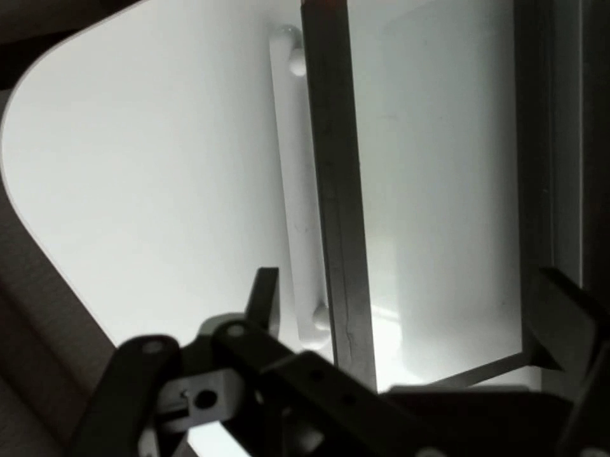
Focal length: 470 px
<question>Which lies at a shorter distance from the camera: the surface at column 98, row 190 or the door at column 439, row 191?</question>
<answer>the surface at column 98, row 190</answer>
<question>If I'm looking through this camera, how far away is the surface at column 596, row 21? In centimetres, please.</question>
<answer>28.6 cm</answer>
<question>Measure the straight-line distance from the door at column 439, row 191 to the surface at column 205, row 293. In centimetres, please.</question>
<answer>18.5 cm</answer>
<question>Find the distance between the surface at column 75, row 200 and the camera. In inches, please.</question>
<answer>11.6 in</answer>
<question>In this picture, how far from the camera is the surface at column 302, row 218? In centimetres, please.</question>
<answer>32.5 cm</answer>
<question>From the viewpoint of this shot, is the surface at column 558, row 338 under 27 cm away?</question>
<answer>yes</answer>
